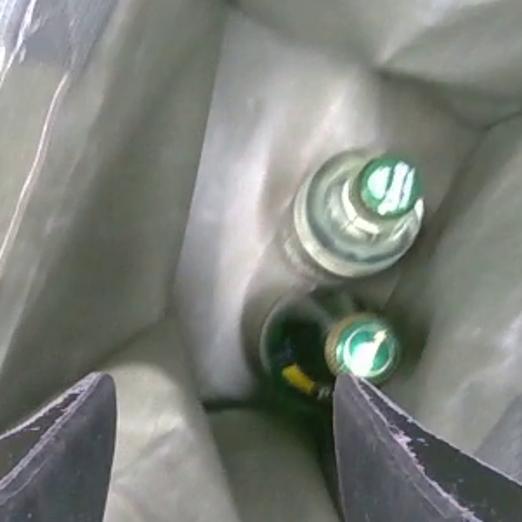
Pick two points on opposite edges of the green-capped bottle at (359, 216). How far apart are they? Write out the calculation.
Physical size ≈ 6.7 cm
Edges: (294, 206), (421, 226)
Apparent size = √((421 − 294)² + (226 − 206)²) = 129 px
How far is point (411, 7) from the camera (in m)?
0.279
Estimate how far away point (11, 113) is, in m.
0.184
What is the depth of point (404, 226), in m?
0.327
